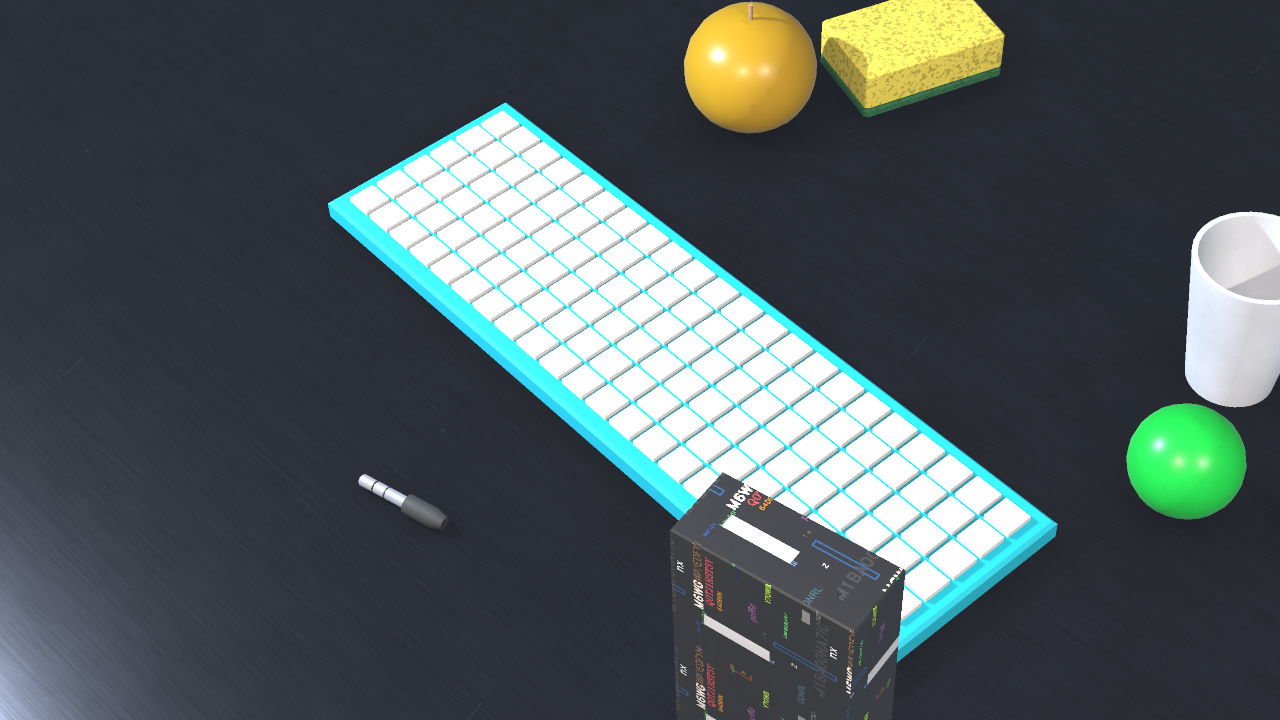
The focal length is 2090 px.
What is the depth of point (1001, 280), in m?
1.152
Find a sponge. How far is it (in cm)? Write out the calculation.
Location: (910, 51)
Opposite edges: (830, 73), (994, 23)
Size in the image = √((994 - 830)² + (73 - 23)²) = 171 px
True size ≈ 10.2 cm
Depth = focal length × true size / size in the image = 2090 × 10.2 / 171 = 124.7 cm
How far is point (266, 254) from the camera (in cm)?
118.6
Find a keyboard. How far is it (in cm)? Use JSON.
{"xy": [681, 360], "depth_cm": 110.0}
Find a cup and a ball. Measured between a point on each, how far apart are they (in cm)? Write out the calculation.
Cup: pixel (1229, 321), depth ≈ 103.2 cm
Ball: pixel (1186, 461), depth ≈ 99.6 cm
Difference across the image ≈ 7.4 cm
Depth difference = 103.2 - 99.6 = 3.6 cm
Straight-line distance = √(difference across the image² + depth difference²) = √(7.4² + 3.6²) = 8.2 cm
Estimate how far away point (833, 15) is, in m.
1.316
